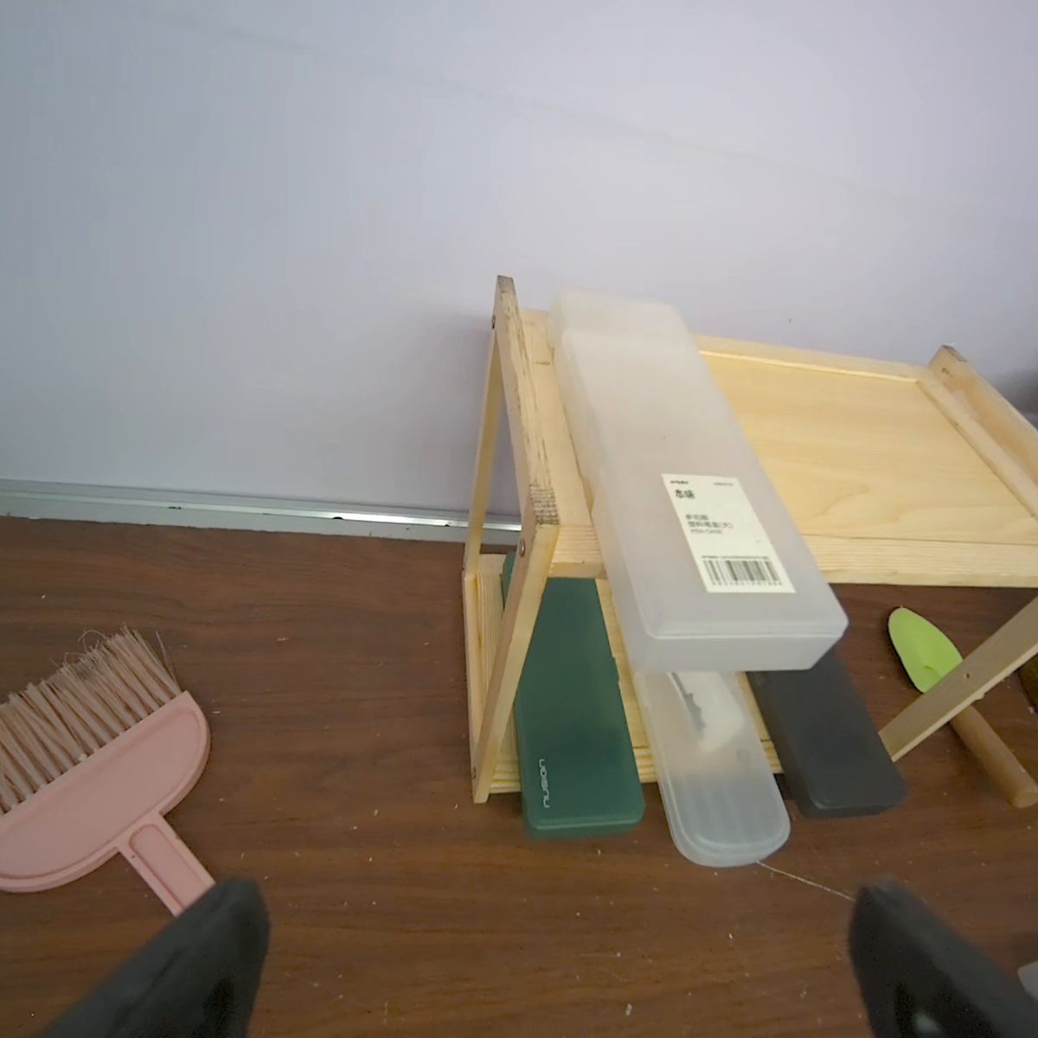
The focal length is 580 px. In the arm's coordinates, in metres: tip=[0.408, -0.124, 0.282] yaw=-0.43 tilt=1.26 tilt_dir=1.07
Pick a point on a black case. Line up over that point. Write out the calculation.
Black case: pixel (836, 738)
Where the gripper would land: below the image
Gap right in the image ≈ 0.241 m
Gap up in the image ≈ 0.166 m
Image right, in the arm's axes = (cos(yaw), sin(yaw)) = (cos(-0.43), sin(-0.43)) = (0.909, -0.417)
Image up, in the arm's axes = (-sin(yaw), cos(yaw)) = (0.417, 0.909)
Move = gap right · image right + gap up · image up = 0.241 · (0.909, -0.417) + 0.166 · (0.417, 0.909) = (0.288, 0.050) m
New position = tip + move = (0.408, -0.124) + (0.288, 0.050) = (0.696, -0.074) m
Distance to move = √(0.288² + 0.050²) = 0.292 m
Lined up to begin with (within 0.02 m)? 0.292 ≥ 0.02, so no
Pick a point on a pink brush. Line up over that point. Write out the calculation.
Pink brush: pixel (73, 781)
Where the gripper would land: below the image
Gap right in the image ≈ -0.216 m
Gap up in the image ≈ 0.112 m
Image right, in the arm's axes = (cos(yaw), sin(yaw)) = (cos(-0.43), sin(-0.43)) = (0.909, -0.417)
Image up, in the arm's axes = (-sin(yaw), cos(yaw)) = (0.417, 0.909)
Move = gap right · image right + gap up · image up = -0.216 · (0.909, -0.417) + 0.112 · (0.417, 0.909) = (-0.150, 0.192) m
New position = tip + move = (0.408, -0.124) + (-0.150, 0.192) = (0.258, 0.068) m
Distance to move = √((-0.150)² + 0.192²) = 0.244 m
Lined up to begin with (within 0.02 m)? 0.244 ≥ 0.02, so no
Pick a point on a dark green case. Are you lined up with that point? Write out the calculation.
Dark green case: pixel (569, 719)
Where the gripper would land: below the image
Gap right in the image ≈ 0.055 m
Gap up in the image ≈ 0.156 m
Image right, in the arm's axes = (cos(yaw), sin(yaw)) = (cos(-0.43), sin(-0.43)) = (0.909, -0.417)
Image up, in the arm's axes = (-sin(yaw), cos(yaw)) = (0.417, 0.909)
Move = gap right · image right + gap up · image up = 0.055 · (0.909, -0.417) + 0.156 · (0.417, 0.909) = (0.115, 0.119) m
New position = tip + move = (0.408, -0.124) + (0.115, 0.119) = (0.523, -0.005) m
Distance to move = √(0.115² + 0.119²) = 0.165 m
Lined up (within 0.02 m)? 0.165 ≥ 0.02, so no
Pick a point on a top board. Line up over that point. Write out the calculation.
Top board: pixel (864, 454)
Where the gripper would land: below the image
Gap right in the image ≈ 0.179 m
Gap up in the image ≈ 0.226 m
Image right, in the arm's axes = (cos(yaw), sin(yaw)) = (cos(-0.43), sin(-0.43)) = (0.909, -0.417)
Image up, in the arm's axes = (-sin(yaw), cos(yaw)) = (0.417, 0.909)
Move = gap right · image right + gap up · image up = 0.179 · (0.909, -0.417) + 0.226 · (0.417, 0.909) = (0.257, 0.131) m
New position = tip + move = (0.408, -0.124) + (0.257, 0.131) = (0.665, 0.007) m
Distance to move = √(0.257² + 0.131²) = 0.288 m
Lined up to begin with (within 0.02 m)? 0.288 ≥ 0.02, so no
